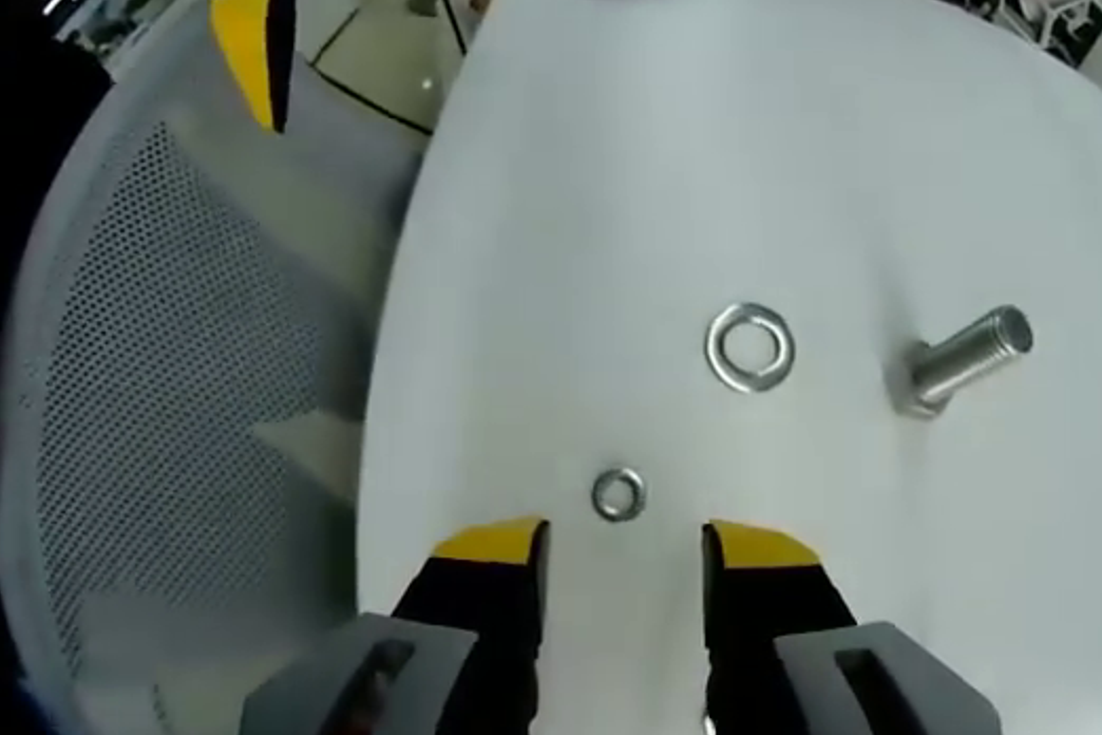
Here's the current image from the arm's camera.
Input: Leaving out the nearer of the large washer seen at (754, 347) and the large upright bolt seen at (963, 357) to the camera, is the large washer seen at (754, 347) the one left?
Output: yes
Input: If objects in the photo were listed from top to bottom, which of the small washer seen at (617, 495) or the large washer seen at (754, 347) would come earlier?
Output: the large washer
Input: If the image is given a quarter turn counterclockwise, would the small washer seen at (617, 495) end up below or above the large upright bolt seen at (963, 357)?
Output: below
Input: Looking from the camera, where would a wedge on the large washer seen at (754, 347) stop it from drifting sideways into the large upright bolt seen at (963, 357), left or right?
Output: right
Input: Is there more horizontal room between the large washer seen at (754, 347) and the left edge of the photo than between it and the right edge?
Output: yes
Input: If a depth cutoff kept only the closer of the large washer seen at (754, 347) and the large upright bolt seen at (963, 357), would the large washer seen at (754, 347) be cut out?
Output: yes
